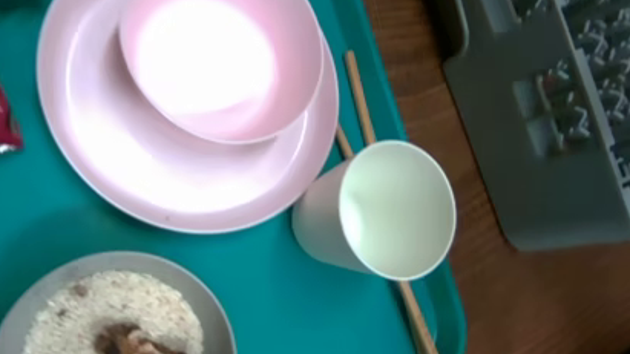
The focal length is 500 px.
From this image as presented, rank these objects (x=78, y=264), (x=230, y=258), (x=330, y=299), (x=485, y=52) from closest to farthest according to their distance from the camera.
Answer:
(x=78, y=264), (x=230, y=258), (x=330, y=299), (x=485, y=52)

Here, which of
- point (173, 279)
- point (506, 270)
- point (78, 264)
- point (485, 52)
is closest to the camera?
point (78, 264)

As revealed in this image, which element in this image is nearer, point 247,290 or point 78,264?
point 78,264

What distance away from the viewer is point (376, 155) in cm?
28.9

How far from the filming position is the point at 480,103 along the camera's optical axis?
40.3 cm

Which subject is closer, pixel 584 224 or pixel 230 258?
pixel 230 258

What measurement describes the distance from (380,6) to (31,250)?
0.305 metres

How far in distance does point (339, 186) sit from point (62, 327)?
0.168m

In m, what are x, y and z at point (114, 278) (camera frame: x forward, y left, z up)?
(0.265, 0.111, -0.056)

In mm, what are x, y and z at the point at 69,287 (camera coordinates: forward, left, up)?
(257, 133, -60)

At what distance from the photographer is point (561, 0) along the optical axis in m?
0.337

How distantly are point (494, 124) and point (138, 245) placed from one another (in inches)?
10.97

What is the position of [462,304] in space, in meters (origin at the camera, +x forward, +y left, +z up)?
(0.394, -0.115, -0.100)

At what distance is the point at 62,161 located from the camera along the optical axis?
0.278 metres

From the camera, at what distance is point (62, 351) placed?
251 mm

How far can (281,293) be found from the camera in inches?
12.80

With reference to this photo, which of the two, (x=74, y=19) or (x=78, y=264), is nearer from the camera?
(x=78, y=264)

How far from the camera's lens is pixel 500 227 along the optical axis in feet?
1.392

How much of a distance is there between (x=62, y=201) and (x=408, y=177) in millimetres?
203

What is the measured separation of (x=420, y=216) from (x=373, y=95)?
11.2 cm

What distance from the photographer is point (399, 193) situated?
12.45 inches

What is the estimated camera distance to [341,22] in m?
0.380

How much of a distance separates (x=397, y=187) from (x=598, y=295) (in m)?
0.273
